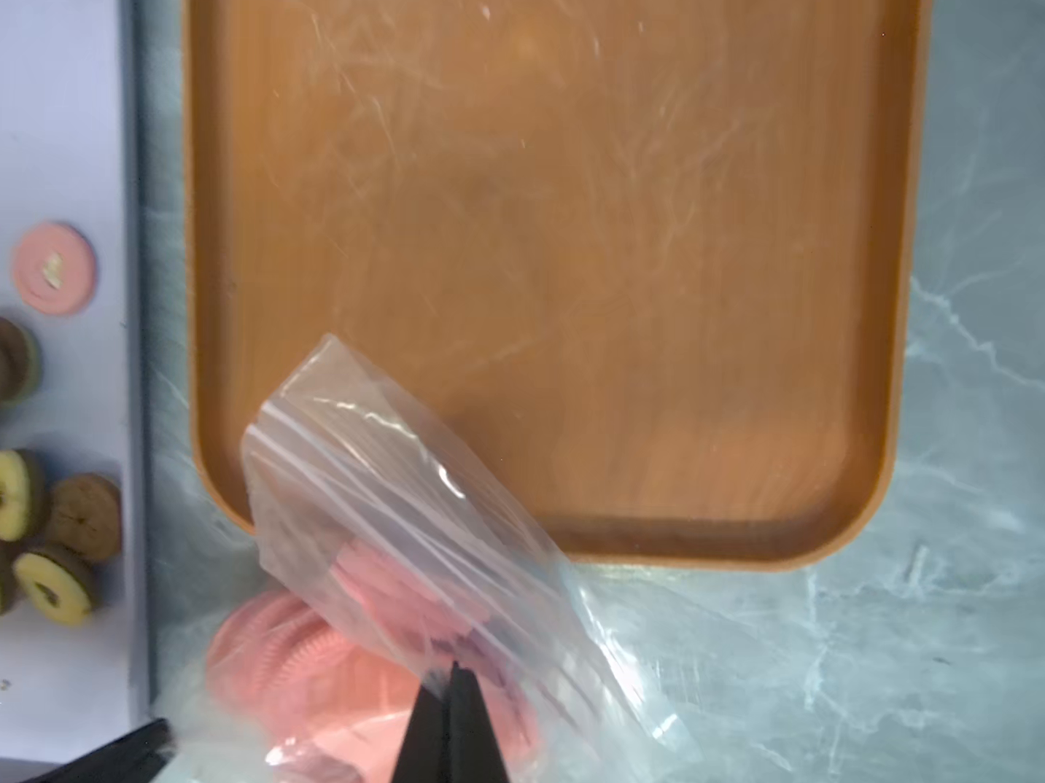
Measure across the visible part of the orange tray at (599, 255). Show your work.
Physical span ≈ 22.9 cm
Opposite edges: (188, 280), (908, 280)
Span in pixels = 908 - 188 = 720 px
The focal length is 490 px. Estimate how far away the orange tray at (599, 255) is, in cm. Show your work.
Distance from the camera = focal length × physical span / span in pixels = 490 × 22.9 / 720 = 15.6 cm
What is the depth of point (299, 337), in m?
0.174
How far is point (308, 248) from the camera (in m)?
0.172
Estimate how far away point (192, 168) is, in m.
0.167
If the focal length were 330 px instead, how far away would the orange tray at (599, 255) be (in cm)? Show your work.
Distance from the camera = focal length × physical span / span in pixels = 330 × 22.9 / 720 = 10.5 cm
